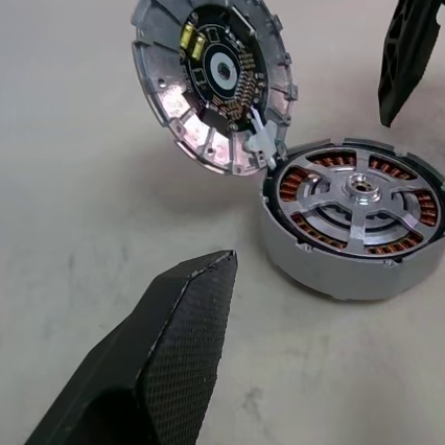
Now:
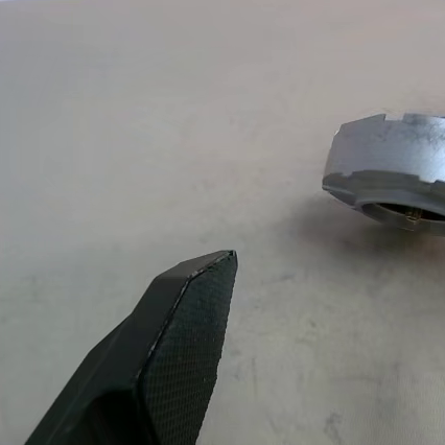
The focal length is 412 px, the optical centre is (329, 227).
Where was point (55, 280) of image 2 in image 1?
out of view
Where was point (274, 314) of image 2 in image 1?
hidden
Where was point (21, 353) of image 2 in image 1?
out of view
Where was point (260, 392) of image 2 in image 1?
hidden
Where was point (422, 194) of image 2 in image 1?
moved
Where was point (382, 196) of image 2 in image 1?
moved
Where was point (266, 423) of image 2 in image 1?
hidden
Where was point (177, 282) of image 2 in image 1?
on the gripper
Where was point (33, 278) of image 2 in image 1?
out of view
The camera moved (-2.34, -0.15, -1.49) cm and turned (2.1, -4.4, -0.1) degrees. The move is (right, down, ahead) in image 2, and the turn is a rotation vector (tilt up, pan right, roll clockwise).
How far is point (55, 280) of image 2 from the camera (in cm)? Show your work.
Match in image 1: out of view, so can't triangulate
Estimated depth ≈ 19.4 cm
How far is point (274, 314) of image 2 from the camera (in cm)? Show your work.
Match in image 1: hidden, so can't triangulate
Estimated depth ≈ 19.7 cm
